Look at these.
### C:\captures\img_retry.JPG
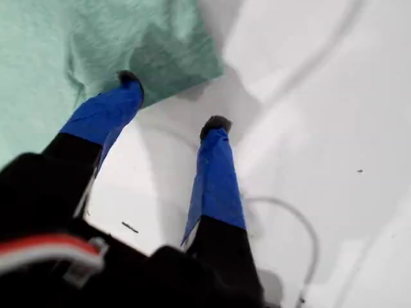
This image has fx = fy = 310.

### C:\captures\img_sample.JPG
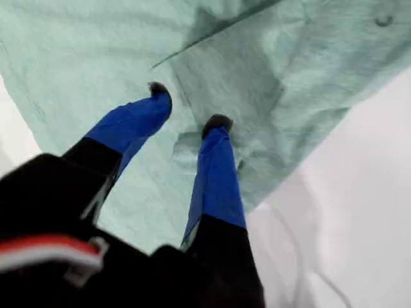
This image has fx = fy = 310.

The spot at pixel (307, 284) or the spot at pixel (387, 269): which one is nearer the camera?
the spot at pixel (387, 269)

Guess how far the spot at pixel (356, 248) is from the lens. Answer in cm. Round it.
around 25cm

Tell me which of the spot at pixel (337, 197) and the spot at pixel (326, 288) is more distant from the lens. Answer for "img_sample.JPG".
the spot at pixel (326, 288)

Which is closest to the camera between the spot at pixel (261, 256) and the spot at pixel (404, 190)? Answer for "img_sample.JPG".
the spot at pixel (404, 190)

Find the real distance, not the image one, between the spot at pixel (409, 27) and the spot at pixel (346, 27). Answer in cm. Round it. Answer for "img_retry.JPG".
around 3cm

